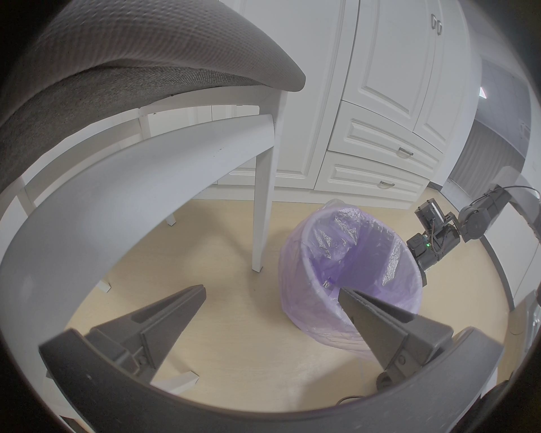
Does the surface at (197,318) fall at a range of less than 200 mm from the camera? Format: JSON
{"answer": false}

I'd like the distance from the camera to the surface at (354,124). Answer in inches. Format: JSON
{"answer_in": 16.4}

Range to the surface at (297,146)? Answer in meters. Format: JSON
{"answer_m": 0.478}

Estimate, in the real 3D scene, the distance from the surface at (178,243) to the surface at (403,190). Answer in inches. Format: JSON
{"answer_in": 44.0}

